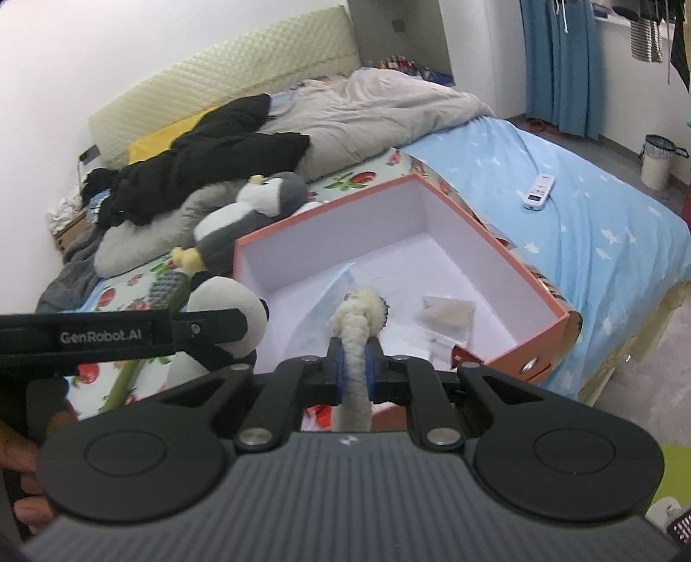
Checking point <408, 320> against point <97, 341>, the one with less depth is point <97, 341>.
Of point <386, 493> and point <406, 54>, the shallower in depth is point <386, 493>.
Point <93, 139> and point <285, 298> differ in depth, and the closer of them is point <285, 298>.
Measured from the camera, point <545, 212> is 52 cm away.
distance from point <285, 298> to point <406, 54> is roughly 214 cm
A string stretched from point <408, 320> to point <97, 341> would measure 39 cm.
